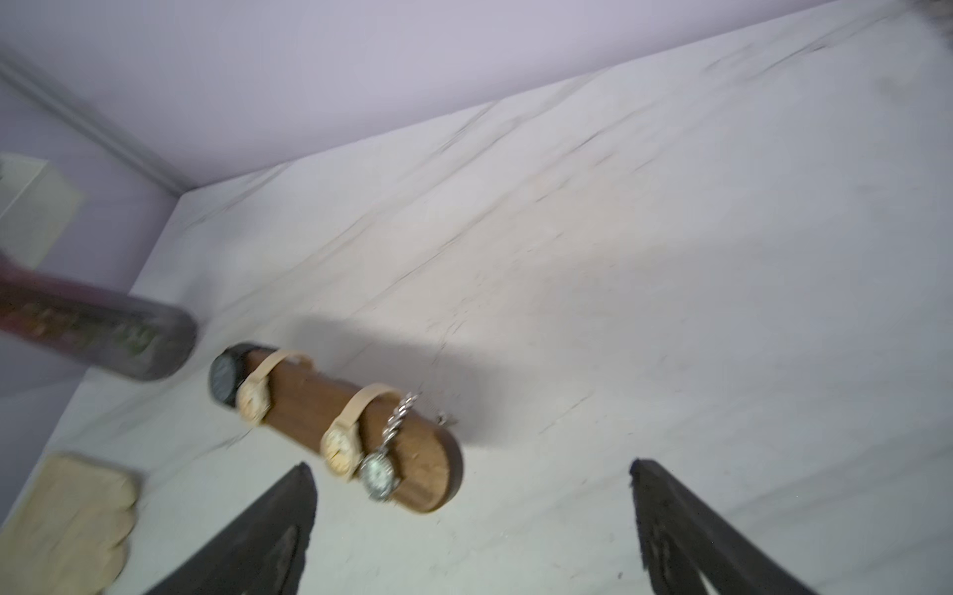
[request] How big is the sideways gap from the hand to the dark watch at x=230, y=370, and which way? Measure in cm.
[reply] Around 21.2 cm to the left.
[request] right of the claw: the silver jewelled watch at x=378, y=474? Write 1 for yes and 0 for no.
[reply] 0
[request] How far ahead of your fingertips is the dark watch at x=230, y=370, counting only the way the gripper faces? Measure in cm.
[reply] Roughly 16.8 cm.
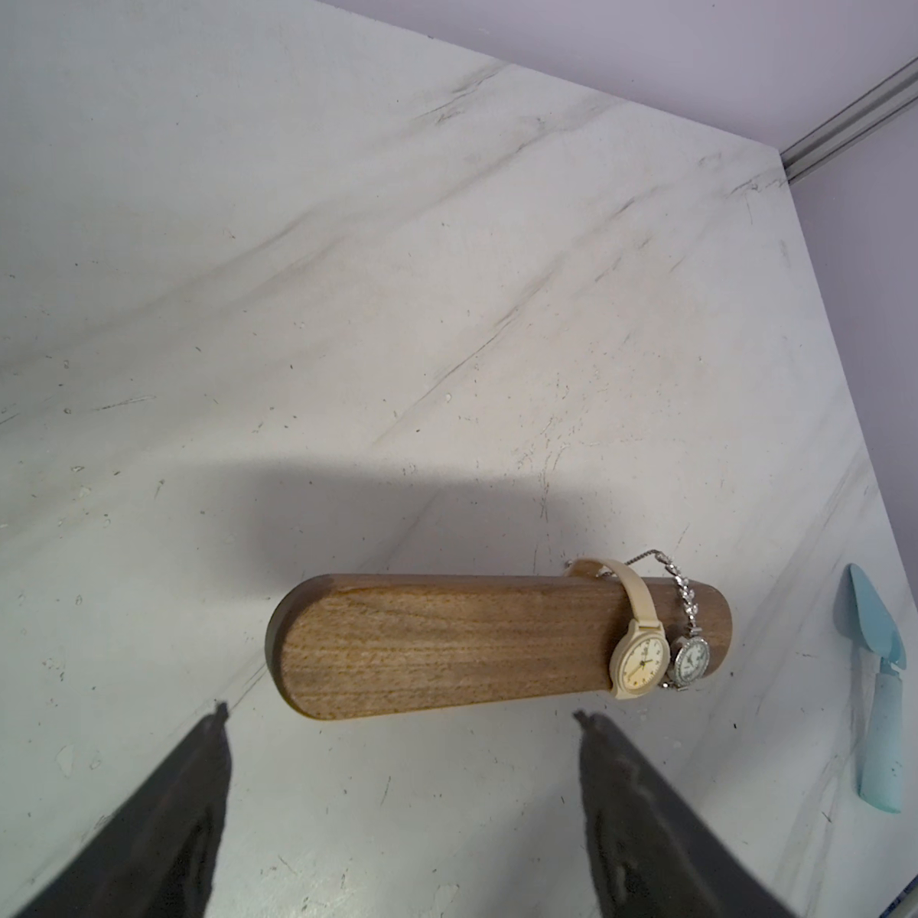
[request] How big is the sideways gap from the hand to the silver jewelled watch at x=686, y=667, and which way? Measure in cm.
[reply] Around 14.3 cm to the right.
[request] How far ahead of your fingertips is the silver jewelled watch at x=686, y=667, counting only the way the gripper faces? Measure in cm.
[reply] Roughly 12.9 cm.
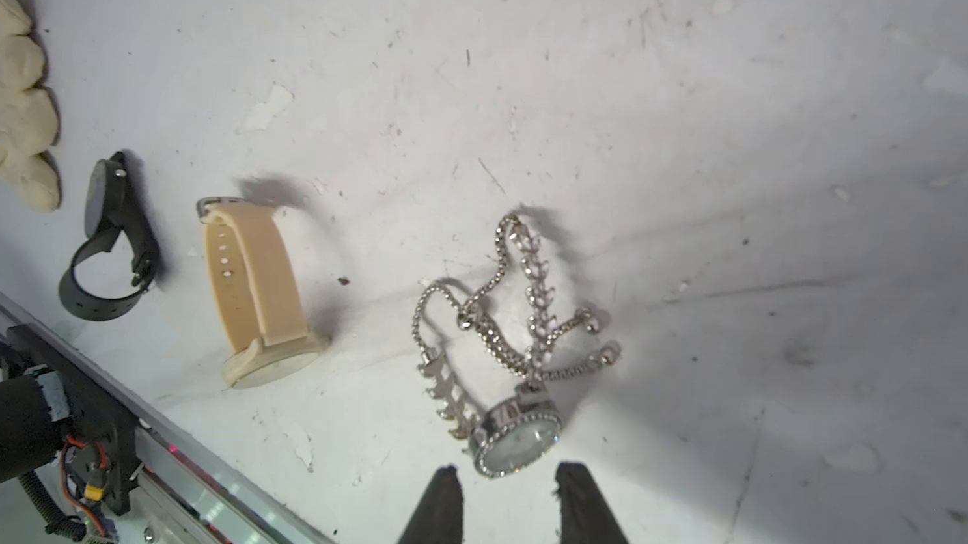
[request] How big is the sideways gap from the hand to the black watch at x=112, y=211, and which way? Measure in cm.
[reply] Around 20.2 cm to the left.
[request] How far ahead of your fingertips is the beige watch at x=273, y=339, counting only the way the gripper faces? Measure in cm.
[reply] Roughly 5.2 cm.
